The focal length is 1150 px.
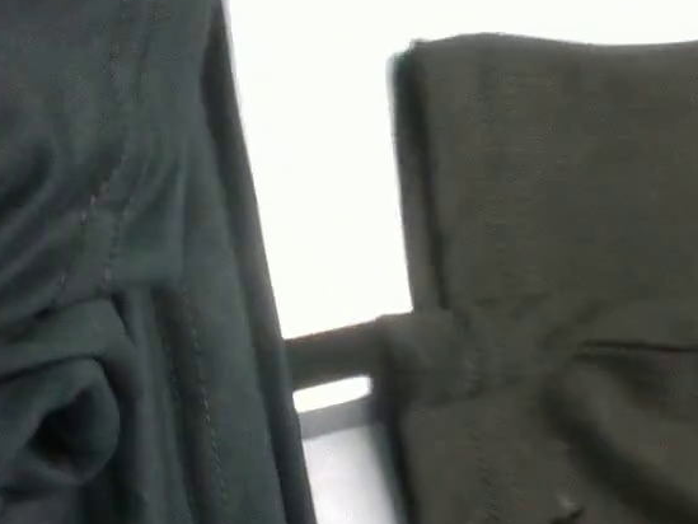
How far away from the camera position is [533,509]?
246 mm

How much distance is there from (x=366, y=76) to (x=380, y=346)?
0.060m

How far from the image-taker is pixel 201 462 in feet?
0.746

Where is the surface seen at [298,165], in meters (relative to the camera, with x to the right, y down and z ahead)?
(-0.011, -0.021, 0.251)

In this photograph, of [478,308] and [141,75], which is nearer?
[141,75]

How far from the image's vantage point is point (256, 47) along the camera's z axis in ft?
0.830

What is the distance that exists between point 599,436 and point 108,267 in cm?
11.6

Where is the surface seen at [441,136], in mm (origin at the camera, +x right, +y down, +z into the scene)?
(21, -28, 258)

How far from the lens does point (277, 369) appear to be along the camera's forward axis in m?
0.234

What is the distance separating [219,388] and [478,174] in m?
0.077

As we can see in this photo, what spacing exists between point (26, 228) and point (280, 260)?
0.220 feet

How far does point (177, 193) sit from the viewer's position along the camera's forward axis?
207 mm

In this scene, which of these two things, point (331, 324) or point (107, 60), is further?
point (331, 324)

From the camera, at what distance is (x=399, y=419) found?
24.9cm

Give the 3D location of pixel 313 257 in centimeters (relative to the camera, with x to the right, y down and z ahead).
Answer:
(-0.8, -0.1, 24.9)

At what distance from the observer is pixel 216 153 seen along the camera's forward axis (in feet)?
0.776

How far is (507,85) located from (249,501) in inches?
4.38

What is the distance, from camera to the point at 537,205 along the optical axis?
0.857ft

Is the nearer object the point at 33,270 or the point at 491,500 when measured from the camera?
the point at 33,270

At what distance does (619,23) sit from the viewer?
27.8 centimetres

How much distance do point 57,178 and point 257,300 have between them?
0.183 ft
